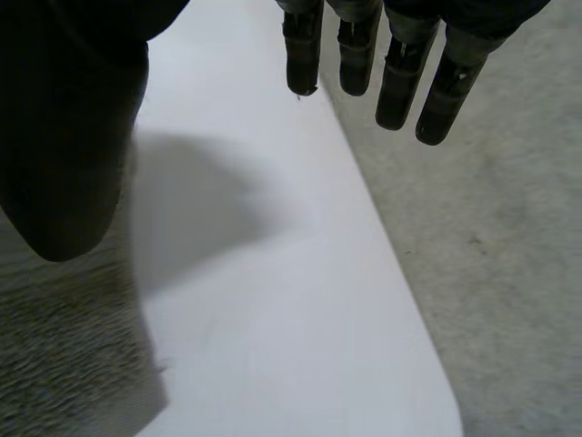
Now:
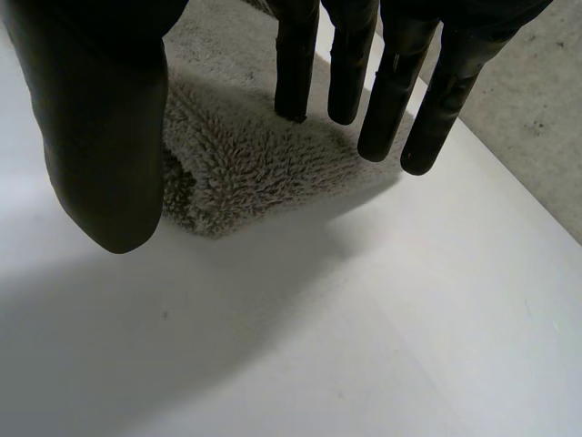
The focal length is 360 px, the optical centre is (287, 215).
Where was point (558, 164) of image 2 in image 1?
[399, 163]
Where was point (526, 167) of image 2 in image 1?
[370, 158]
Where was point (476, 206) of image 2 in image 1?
[281, 182]
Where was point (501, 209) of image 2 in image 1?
[316, 195]
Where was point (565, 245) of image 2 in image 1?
[376, 250]
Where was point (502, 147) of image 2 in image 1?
[353, 129]
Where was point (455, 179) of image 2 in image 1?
[268, 143]
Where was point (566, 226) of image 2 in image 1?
[389, 231]
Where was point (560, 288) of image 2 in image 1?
[344, 297]
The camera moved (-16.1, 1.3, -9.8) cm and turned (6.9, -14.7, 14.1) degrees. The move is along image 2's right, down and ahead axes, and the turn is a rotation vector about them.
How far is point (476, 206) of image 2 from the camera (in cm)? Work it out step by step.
Match in image 1: (281, 182)
Lens distortion: small
Without the rotation = (281, 182) rotated by (-6.9, 14.7, -14.1) degrees = (371, 216)
Shift in x = 371 − 476 = -105 px
Pixels from centre = 371 − 287 = 84 px
Depth = (focal length × move right − pixels from centre × move ahead) / shift = (360 × (-16.1) − 84 × (-9.8)) / (-105) = (-5796 − (-823.2)) / (-105) = -4972.8 / (-105) = 47.4 cm
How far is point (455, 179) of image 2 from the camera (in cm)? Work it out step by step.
Match in image 1: (268, 143)
Lens distortion: small
Without the rotation = (268, 143) rotated by (-6.9, 14.7, -14.1) degrees = (348, 182)
Shift in x = 348 − 455 = -107 px
Pixels from centre = 348 − 287 = 61 px
Depth = (focal length × move right − pixels from centre × move ahead) / shift = (360 × (-16.1) − 61 × (-9.8)) / (-107) = (-5796 − (-597.8)) / (-107) = -5198.2 / (-107) = 48.6 cm
